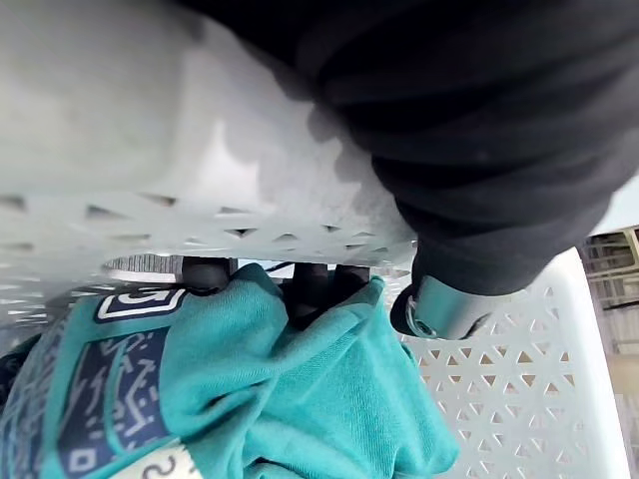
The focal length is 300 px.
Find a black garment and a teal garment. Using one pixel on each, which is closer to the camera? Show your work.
Black garment: pixel (493, 109), depth ≈ 4.9 cm
Teal garment: pixel (176, 383), depth ≈ 9.2 cm
Comparison: 4.9 < 9.2
Answer: black garment
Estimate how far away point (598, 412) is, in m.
0.140
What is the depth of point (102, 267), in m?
0.089
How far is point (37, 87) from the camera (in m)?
0.043
